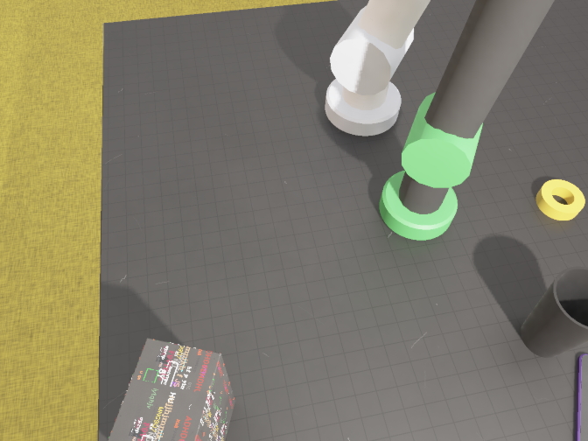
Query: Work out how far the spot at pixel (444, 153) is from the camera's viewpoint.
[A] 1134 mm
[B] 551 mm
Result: B
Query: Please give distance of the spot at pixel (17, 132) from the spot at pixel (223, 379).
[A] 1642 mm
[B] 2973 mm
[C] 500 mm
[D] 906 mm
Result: A
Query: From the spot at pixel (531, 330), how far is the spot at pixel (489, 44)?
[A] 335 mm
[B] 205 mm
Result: A
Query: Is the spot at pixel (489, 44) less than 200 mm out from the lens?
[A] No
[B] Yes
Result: A
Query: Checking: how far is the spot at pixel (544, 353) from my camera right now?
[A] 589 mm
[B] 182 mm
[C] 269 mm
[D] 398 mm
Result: A
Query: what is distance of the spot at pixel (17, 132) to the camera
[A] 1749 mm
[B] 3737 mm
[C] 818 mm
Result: A
